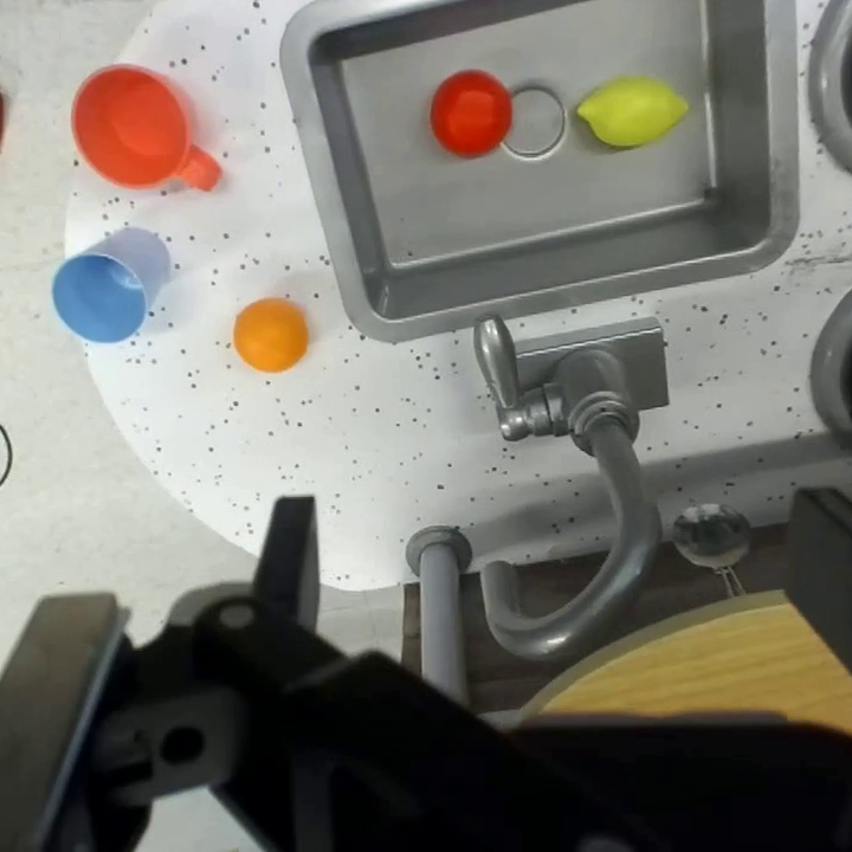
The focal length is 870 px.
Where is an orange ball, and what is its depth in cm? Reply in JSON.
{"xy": [270, 339], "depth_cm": 47.6}
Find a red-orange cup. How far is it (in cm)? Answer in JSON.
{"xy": [133, 128], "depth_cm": 43.7}
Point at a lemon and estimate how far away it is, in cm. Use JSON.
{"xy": [632, 108], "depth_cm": 46.6}
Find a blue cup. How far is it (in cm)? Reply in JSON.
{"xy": [111, 276], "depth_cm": 45.4}
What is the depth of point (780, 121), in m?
0.436
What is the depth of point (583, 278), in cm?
48.3
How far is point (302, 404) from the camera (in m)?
0.525
